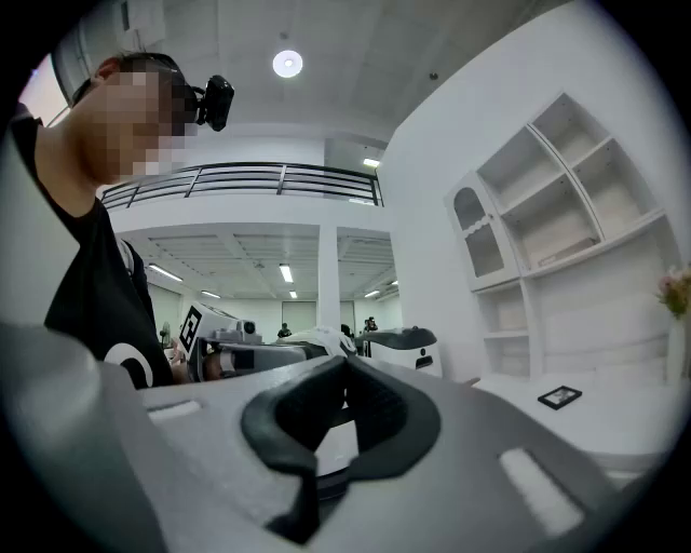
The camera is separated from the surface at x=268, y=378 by 0.07 m.
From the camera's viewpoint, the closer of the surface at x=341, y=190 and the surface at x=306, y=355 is the surface at x=306, y=355.
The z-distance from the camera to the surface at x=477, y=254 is 0.76 m.
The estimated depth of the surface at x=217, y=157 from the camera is 2.43 m.
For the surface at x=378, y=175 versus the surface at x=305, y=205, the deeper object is the surface at x=378, y=175.
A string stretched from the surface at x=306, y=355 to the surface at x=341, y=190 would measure 2.95 m.
